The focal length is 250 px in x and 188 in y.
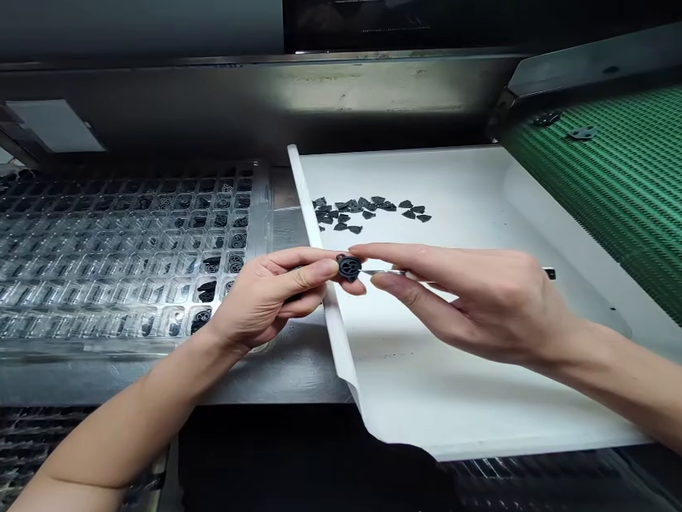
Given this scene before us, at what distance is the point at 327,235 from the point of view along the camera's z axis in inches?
16.26

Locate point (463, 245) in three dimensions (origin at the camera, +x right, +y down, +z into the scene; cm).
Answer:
(18.1, -2.0, 44.4)

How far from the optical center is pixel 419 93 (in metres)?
0.427

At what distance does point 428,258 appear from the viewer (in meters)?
0.167

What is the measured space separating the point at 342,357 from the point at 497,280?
0.132 meters

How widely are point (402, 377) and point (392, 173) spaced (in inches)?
17.07

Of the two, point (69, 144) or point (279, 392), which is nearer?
point (279, 392)

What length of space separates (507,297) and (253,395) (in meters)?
0.286

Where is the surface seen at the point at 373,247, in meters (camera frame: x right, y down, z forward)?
(0.020, -0.008, 0.187)

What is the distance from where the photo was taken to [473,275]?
0.529 ft

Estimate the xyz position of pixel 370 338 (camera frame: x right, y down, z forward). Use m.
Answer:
(0.034, 0.137, 0.331)

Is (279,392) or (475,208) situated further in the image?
(475,208)

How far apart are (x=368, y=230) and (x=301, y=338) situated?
24.3 cm

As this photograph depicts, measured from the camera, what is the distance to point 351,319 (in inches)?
13.41

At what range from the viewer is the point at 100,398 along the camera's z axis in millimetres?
234

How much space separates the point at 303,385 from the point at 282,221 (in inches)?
12.99

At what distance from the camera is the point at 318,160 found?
49.1cm

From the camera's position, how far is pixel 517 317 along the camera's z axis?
164 millimetres

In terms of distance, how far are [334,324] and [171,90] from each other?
4.351 ft

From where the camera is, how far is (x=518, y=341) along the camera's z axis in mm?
173
